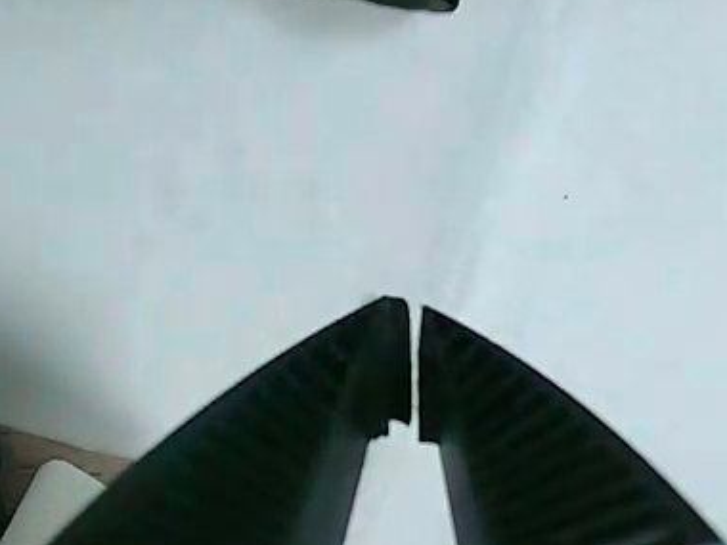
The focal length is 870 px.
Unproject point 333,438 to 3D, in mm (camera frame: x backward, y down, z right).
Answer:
(-107, 20, -3)

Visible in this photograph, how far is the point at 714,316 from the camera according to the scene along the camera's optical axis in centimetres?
24.9

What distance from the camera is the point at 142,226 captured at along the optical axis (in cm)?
22.7

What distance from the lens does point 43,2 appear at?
0.683 ft

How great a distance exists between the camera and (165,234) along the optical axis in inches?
9.00

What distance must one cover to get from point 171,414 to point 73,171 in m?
0.071

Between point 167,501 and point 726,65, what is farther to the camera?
point 726,65

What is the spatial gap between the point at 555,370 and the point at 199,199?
0.363ft

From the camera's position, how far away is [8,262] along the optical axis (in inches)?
8.97

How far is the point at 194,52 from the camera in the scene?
0.214 m

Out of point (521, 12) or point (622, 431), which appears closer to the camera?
point (521, 12)

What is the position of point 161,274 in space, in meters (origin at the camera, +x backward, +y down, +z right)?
(-0.232, 0.000, -0.052)

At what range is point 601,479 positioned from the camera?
9.5cm

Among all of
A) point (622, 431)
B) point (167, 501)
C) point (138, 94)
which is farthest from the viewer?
point (622, 431)

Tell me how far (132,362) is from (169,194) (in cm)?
4.7

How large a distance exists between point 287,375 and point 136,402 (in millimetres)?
137

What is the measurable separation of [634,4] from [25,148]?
15.8 cm

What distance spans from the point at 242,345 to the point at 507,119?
0.307 ft

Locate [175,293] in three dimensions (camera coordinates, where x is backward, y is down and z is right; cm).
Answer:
(-23.4, 0.5, -4.9)

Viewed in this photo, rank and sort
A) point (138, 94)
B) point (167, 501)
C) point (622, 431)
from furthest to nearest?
1. point (622, 431)
2. point (138, 94)
3. point (167, 501)

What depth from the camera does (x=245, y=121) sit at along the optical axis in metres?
0.221

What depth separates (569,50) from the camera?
0.725 ft
